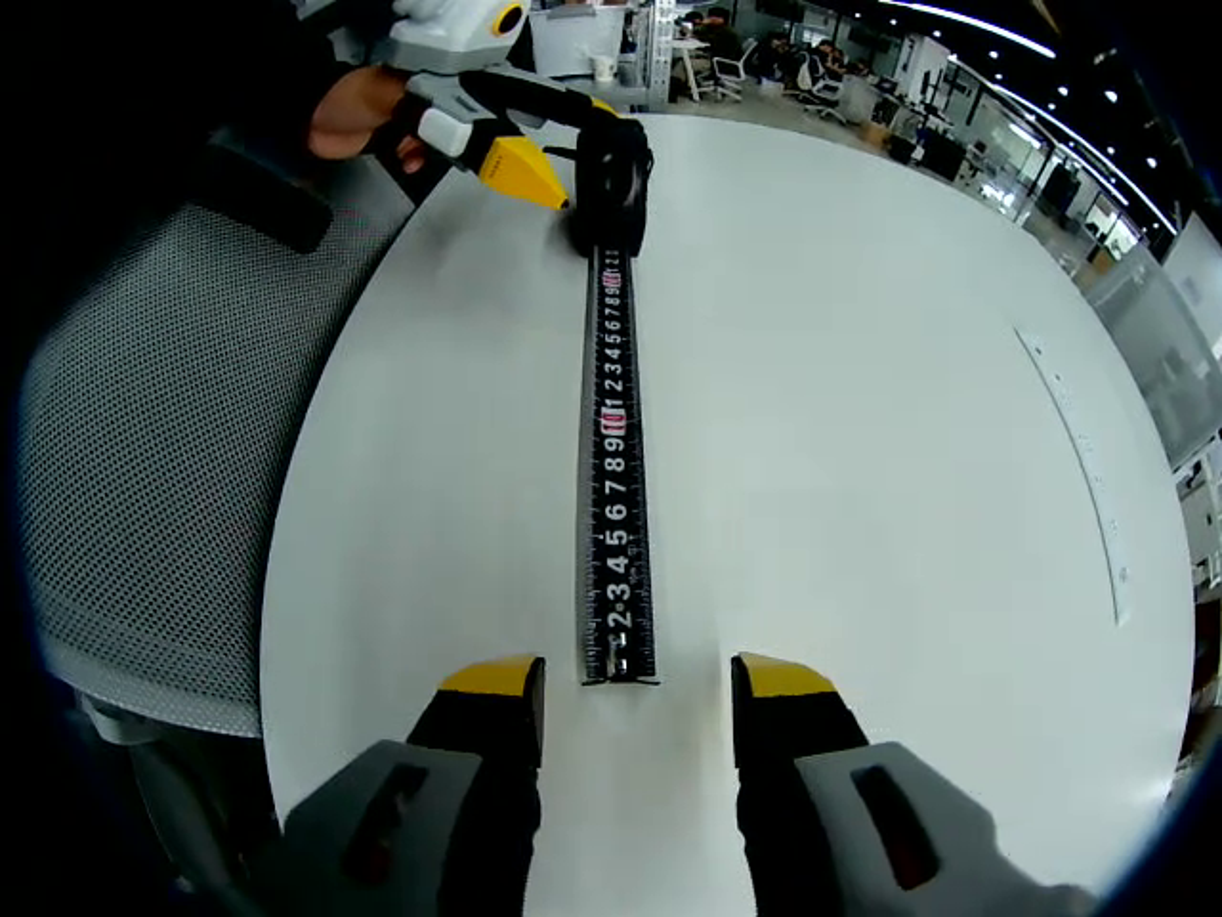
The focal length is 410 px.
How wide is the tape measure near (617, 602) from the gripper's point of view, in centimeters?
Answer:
2.4
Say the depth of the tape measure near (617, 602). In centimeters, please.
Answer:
13.6
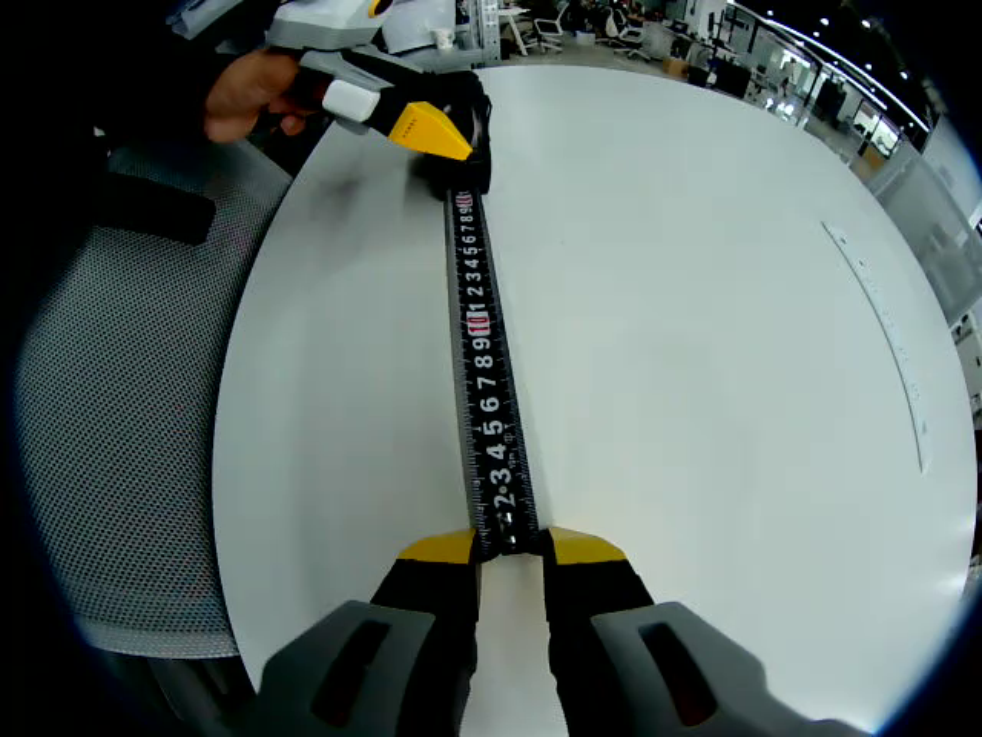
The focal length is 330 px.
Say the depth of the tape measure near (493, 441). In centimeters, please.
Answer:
12.8
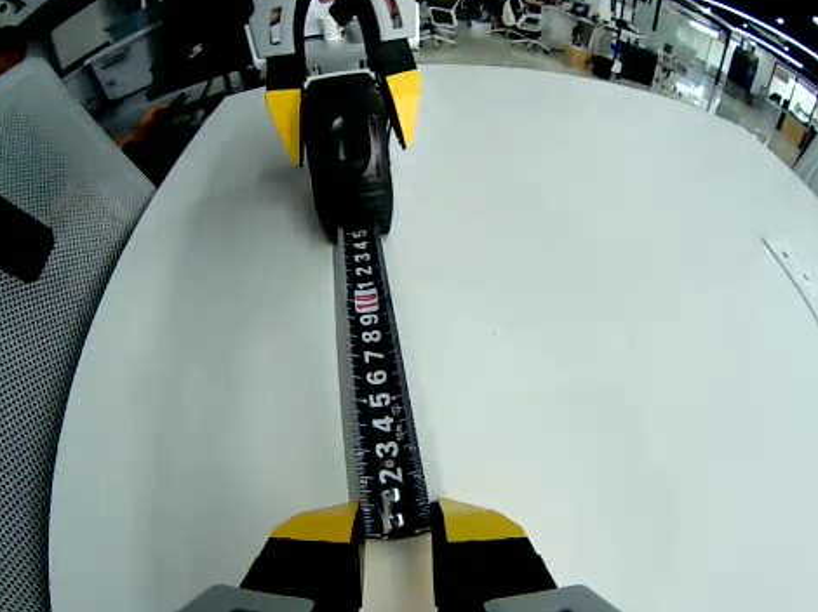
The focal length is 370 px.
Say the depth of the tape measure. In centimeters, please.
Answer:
11.9
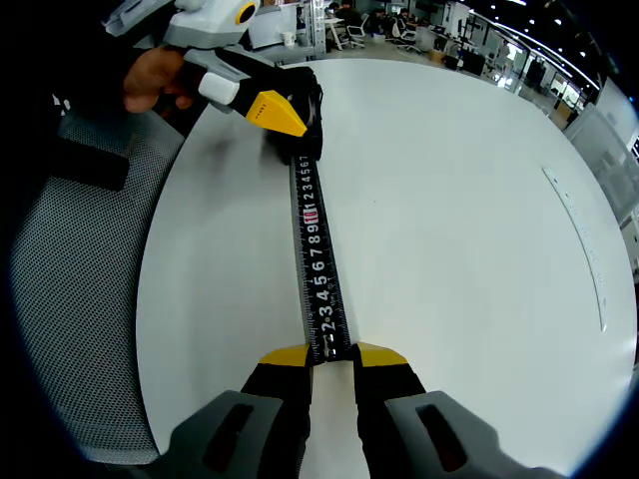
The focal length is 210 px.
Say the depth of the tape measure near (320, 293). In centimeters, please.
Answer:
12.8
